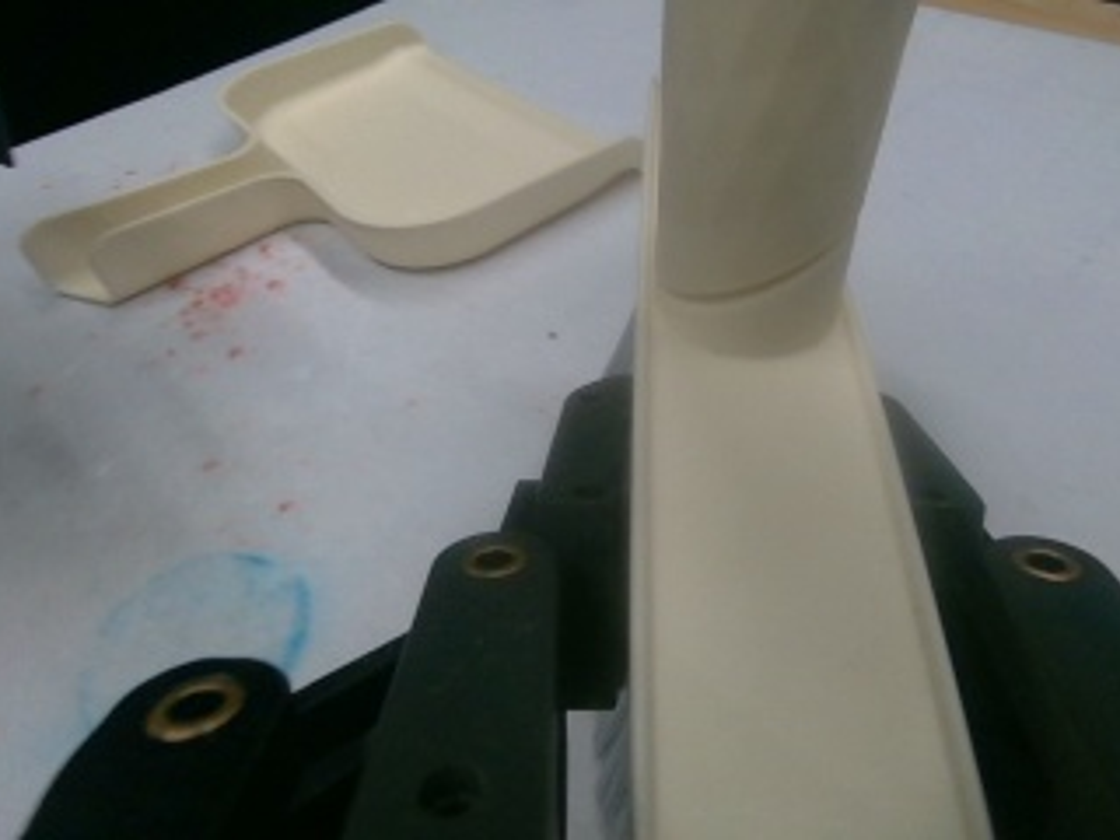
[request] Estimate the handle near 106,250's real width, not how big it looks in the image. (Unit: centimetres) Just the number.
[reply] 3.2
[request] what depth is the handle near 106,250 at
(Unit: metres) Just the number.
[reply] 0.240
